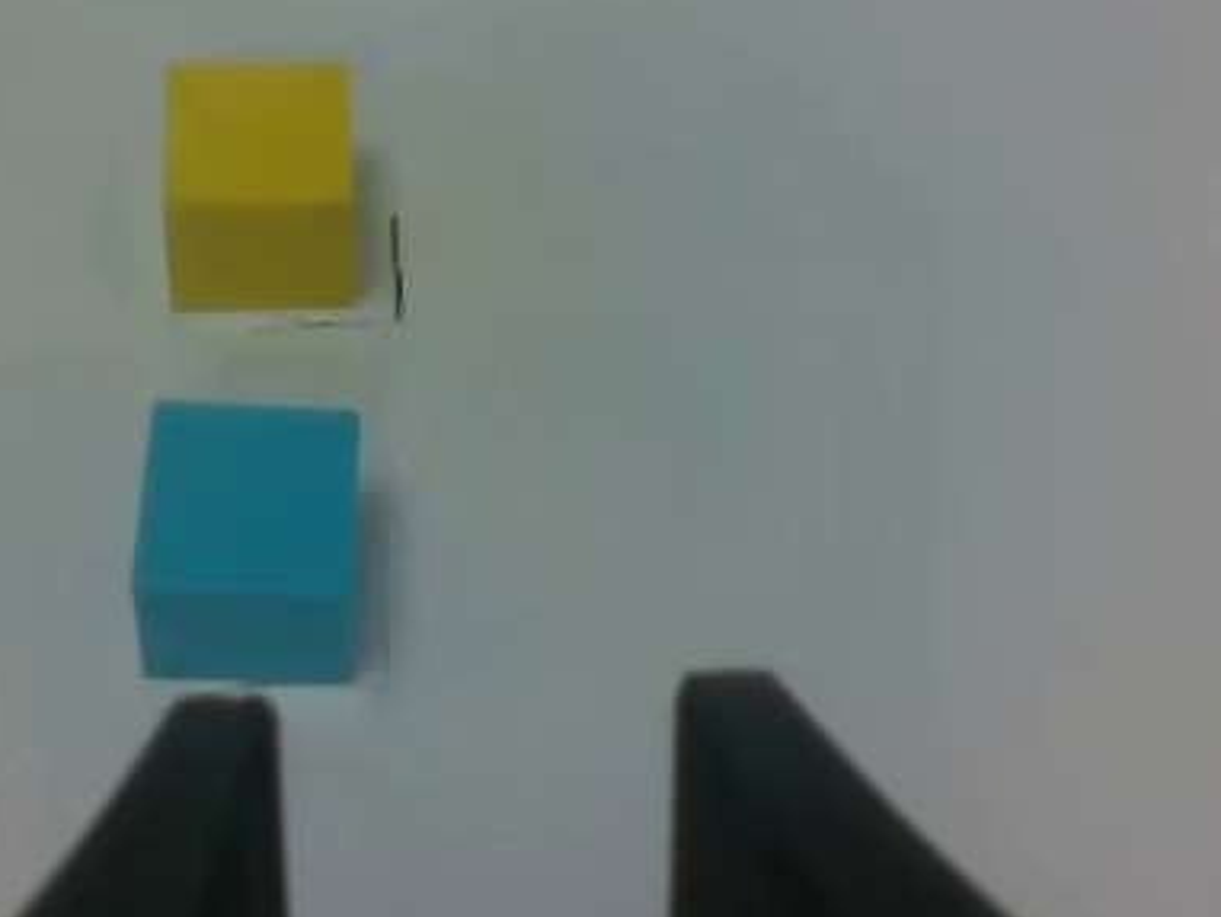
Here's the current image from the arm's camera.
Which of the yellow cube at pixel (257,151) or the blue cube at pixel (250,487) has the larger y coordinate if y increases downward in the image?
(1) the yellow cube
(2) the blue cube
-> 2
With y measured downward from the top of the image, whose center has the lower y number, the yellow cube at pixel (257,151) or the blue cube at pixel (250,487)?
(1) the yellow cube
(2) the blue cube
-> 1
